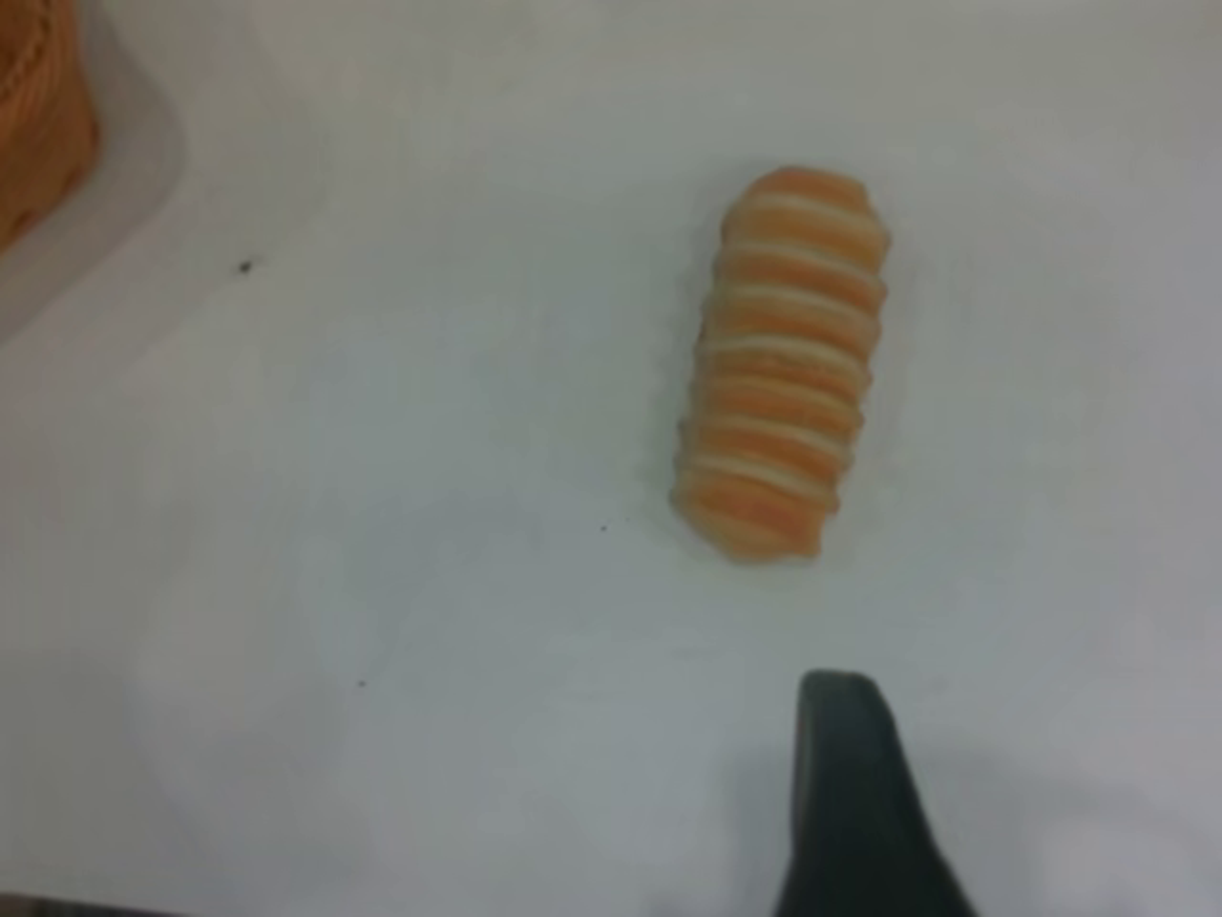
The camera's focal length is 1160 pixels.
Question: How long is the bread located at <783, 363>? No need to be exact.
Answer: 0.14 m

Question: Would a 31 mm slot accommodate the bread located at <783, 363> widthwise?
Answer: no

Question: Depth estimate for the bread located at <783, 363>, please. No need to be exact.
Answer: 0.40 m

